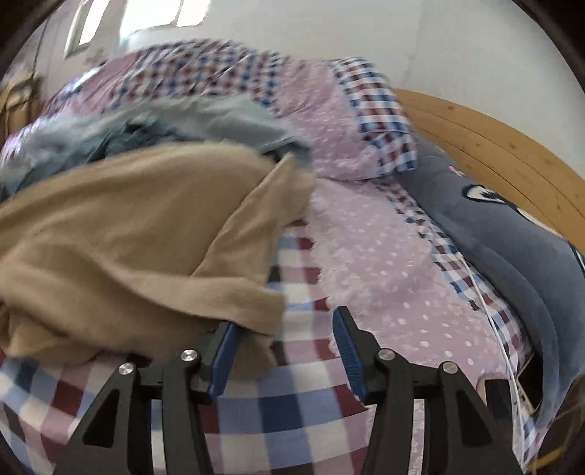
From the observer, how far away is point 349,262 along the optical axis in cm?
25.5

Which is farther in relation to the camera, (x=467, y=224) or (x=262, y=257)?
(x=467, y=224)

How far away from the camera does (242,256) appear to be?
189 millimetres

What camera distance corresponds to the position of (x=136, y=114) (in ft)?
1.257

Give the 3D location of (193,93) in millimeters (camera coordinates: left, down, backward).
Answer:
(286, -483, -506)

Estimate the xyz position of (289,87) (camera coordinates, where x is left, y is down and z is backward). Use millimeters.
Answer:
(-3, -531, -574)

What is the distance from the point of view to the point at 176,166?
0.593 feet

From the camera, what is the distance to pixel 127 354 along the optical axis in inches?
4.43

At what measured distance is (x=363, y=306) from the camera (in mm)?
199

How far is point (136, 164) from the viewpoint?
0.168m

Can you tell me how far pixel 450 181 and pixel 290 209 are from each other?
1.655ft

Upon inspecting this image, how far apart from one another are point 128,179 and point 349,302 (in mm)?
228

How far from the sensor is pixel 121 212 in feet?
0.486

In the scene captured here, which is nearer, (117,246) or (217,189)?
(117,246)

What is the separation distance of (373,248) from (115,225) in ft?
0.984

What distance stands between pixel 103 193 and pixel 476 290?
0.502 metres

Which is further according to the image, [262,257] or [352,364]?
[262,257]

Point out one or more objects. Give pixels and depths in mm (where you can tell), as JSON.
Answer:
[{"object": "tan garment", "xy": [128, 227], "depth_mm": 146}, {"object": "white cable", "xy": [498, 338]}, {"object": "dark blue pillow", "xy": [512, 234]}, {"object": "pink dotted quilt", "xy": [366, 227], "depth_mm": 335}, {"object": "phone", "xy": [527, 387]}, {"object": "wooden headboard", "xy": [494, 146]}]
